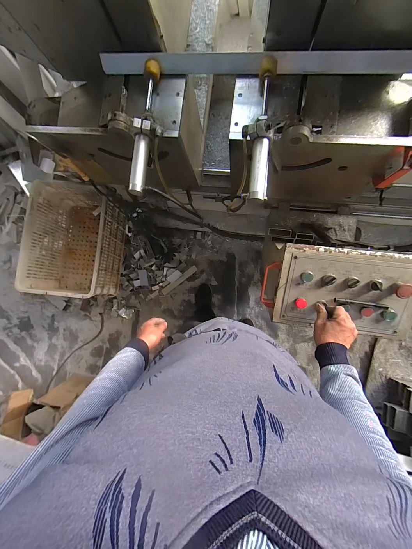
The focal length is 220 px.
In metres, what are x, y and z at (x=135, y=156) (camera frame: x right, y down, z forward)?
(-0.171, -0.289, 0.532)

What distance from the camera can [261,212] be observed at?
3.765 ft

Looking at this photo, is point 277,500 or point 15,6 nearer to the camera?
point 277,500

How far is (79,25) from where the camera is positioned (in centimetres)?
51.6

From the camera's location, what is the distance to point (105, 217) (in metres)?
0.96

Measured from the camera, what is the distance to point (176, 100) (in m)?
0.56

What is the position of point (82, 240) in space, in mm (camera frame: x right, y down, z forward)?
(-667, -185, 1181)

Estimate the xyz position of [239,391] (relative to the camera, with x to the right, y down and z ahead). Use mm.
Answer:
(37, 127, 237)

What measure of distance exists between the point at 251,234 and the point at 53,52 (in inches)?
39.95

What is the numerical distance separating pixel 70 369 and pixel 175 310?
2.533ft

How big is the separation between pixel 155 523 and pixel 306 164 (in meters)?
0.73

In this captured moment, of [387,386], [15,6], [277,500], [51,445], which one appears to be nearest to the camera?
[277,500]

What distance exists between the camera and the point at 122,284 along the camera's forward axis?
132.9 cm

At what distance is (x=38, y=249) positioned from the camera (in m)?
1.01

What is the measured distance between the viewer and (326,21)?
44.2 cm

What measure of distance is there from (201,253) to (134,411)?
1185 mm

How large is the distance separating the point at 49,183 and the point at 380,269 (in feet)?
4.09

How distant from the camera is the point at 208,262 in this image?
136.1cm

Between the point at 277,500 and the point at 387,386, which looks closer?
the point at 277,500

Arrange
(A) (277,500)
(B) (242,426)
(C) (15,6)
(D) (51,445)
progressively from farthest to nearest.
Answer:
(C) (15,6) > (D) (51,445) > (B) (242,426) > (A) (277,500)

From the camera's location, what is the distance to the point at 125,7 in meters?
0.46

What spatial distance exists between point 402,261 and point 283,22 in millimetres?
590

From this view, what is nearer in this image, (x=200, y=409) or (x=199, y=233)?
(x=200, y=409)
